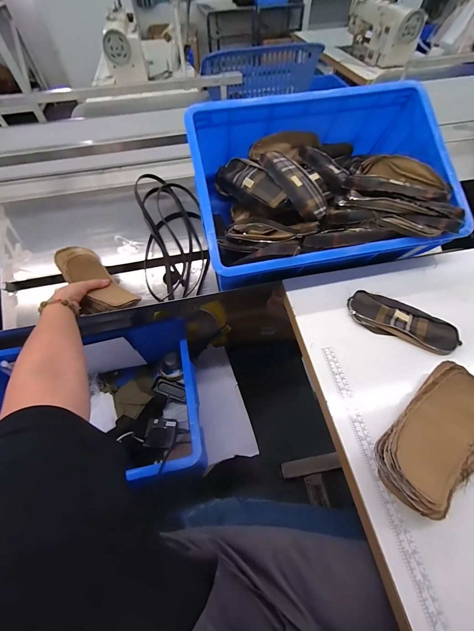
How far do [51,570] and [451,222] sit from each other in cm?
75.5

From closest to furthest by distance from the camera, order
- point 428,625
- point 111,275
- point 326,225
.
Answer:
1. point 428,625
2. point 326,225
3. point 111,275

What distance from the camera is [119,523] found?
1.056ft

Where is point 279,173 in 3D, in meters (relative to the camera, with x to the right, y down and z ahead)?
(0.085, -0.286, 0.529)

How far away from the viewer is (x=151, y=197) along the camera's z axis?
665 mm

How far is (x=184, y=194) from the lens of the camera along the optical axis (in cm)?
70.4

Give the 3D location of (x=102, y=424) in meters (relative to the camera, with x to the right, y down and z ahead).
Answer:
(-0.344, 0.279, 0.675)

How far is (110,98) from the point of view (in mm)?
1105

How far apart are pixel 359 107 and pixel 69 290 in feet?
2.371

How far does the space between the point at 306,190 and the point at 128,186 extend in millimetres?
458

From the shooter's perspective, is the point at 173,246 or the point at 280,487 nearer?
the point at 173,246

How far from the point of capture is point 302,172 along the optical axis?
555 mm

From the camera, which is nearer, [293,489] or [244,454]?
[244,454]

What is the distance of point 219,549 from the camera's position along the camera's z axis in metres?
0.393

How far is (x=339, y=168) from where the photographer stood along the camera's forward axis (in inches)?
23.33

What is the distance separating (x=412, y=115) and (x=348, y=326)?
507 mm

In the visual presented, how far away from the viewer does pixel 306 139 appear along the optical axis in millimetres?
621

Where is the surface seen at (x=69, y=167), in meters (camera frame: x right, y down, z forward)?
(-0.438, -0.388, 0.690)

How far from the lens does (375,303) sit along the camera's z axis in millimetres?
494

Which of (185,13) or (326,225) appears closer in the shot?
(326,225)

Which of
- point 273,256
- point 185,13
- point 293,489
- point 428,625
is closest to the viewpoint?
point 428,625

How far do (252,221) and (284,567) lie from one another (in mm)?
569

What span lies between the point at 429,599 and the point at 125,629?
1.091 ft
